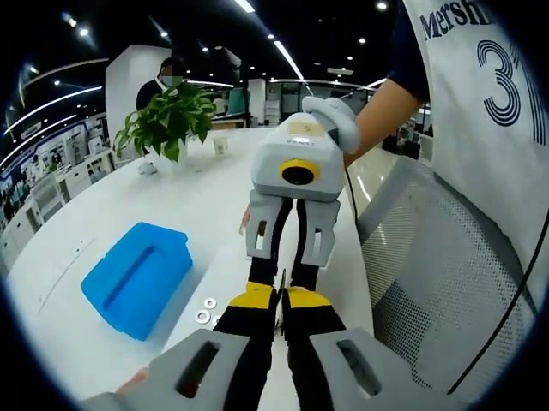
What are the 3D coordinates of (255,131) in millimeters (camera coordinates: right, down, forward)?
(-186, -631, 1417)

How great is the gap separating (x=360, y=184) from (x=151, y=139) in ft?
8.452

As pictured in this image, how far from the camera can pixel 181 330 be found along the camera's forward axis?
6.00 inches

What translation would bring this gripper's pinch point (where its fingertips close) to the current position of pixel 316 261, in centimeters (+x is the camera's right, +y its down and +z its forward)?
(2.9, -1.3, 2.7)

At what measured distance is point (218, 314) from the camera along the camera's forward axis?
179 millimetres

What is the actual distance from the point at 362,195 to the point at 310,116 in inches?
89.96

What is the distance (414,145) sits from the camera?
3728mm

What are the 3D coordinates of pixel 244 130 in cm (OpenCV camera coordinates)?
(-28.8, -67.5, 148.7)

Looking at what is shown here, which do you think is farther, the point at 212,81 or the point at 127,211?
the point at 212,81

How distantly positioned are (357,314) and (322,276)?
0.241ft

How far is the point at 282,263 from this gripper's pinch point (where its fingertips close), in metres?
0.141

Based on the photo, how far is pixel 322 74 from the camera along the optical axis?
470.1 cm

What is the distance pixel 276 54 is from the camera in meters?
3.704

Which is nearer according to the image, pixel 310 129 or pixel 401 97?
pixel 310 129

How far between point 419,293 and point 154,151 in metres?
0.807

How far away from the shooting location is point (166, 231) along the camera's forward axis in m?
0.231

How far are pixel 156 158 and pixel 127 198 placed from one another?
8.32 inches

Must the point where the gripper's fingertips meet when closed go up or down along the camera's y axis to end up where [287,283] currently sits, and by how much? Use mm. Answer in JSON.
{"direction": "down", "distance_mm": 43}

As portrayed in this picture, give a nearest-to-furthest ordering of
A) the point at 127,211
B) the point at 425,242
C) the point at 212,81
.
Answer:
1. the point at 425,242
2. the point at 127,211
3. the point at 212,81

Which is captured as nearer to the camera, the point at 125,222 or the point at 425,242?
the point at 425,242

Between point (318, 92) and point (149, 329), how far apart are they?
6.878m

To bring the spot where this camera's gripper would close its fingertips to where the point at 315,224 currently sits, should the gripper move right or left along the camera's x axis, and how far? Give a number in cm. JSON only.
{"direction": "right", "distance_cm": 2.9}

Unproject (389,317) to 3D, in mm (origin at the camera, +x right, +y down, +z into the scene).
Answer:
(156, 154, 180)

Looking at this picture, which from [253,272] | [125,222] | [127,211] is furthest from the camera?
[127,211]

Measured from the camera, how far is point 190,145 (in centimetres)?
101.6

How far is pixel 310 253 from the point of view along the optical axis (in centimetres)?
14.5

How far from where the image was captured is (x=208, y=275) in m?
0.230
